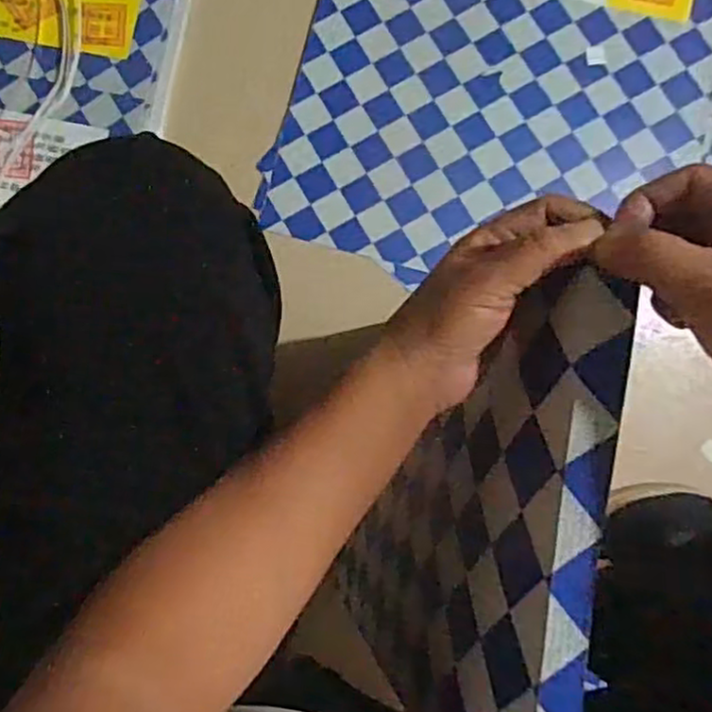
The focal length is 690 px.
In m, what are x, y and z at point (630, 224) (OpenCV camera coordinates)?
(0.124, -0.064, 0.354)

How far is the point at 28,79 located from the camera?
0.709 metres

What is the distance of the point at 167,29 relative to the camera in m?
0.736

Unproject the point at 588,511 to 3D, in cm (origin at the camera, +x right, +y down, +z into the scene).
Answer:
(10.3, 7.0, 35.7)

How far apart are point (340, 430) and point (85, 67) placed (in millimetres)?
590

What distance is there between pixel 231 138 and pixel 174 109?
7.4 cm

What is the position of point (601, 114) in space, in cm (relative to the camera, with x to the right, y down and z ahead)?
(26.4, -27.6, 82.9)

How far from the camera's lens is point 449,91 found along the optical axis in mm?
804

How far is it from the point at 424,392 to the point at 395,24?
587 millimetres

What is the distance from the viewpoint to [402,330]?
369 mm

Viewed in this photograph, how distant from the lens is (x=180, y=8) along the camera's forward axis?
29.16 inches

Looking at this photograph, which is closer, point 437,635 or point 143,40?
point 437,635

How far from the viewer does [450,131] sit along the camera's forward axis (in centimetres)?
80.1

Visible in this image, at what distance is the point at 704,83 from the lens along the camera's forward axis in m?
0.847

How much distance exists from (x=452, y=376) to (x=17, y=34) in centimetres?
66.5

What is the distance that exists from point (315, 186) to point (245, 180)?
81 mm

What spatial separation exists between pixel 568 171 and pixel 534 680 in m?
0.602

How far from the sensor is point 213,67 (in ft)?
2.464

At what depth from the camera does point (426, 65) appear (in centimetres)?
80.1
